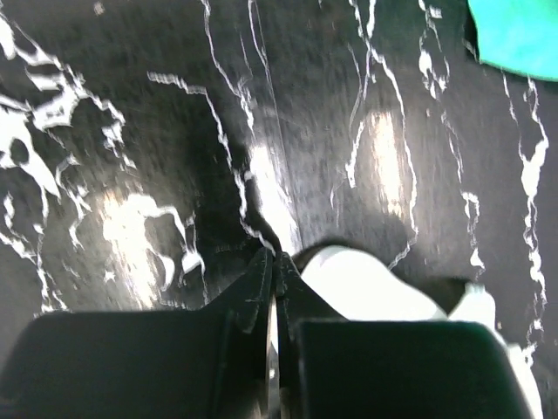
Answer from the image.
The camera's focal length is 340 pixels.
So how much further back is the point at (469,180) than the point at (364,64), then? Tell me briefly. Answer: My estimate is 2.6 cm.
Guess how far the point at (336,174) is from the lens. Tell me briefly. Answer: It's about 14.9 cm away.
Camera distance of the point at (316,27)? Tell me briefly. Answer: 13.1 cm, roughly.
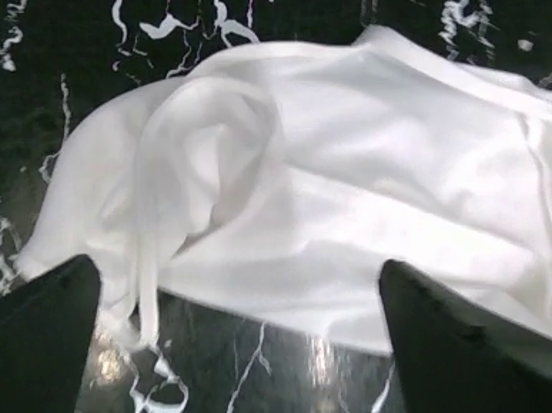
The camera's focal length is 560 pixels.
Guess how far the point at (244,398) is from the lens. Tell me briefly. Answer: It's about 26.2 cm away.
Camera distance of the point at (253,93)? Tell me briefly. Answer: 22.4 cm, roughly.
